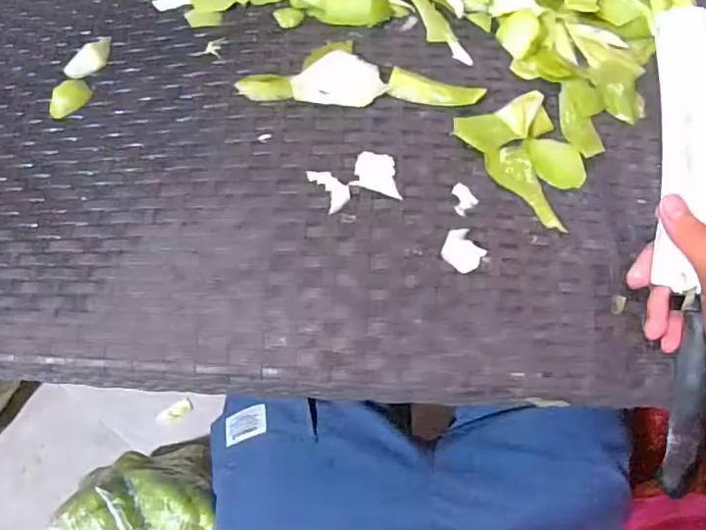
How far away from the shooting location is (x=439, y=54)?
0.422 m

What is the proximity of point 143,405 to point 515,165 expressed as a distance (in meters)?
0.848

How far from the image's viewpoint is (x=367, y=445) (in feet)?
1.648

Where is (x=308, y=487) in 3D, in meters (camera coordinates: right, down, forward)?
(-0.037, 0.189, 0.493)

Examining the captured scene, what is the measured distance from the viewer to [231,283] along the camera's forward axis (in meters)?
0.361

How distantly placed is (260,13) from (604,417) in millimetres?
473

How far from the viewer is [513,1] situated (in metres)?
0.414

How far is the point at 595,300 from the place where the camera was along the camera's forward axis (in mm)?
348

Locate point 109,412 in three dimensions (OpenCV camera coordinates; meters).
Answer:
(-0.434, 0.257, 0.998)

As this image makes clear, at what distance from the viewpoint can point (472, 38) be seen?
16.74 inches

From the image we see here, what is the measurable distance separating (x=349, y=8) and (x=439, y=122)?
110 mm

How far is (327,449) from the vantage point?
1.661ft

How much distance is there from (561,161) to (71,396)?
947 millimetres

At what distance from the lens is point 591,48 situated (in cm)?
41.4

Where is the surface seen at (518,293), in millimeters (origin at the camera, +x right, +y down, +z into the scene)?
(99, 15, 354)

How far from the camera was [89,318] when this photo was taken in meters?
0.351
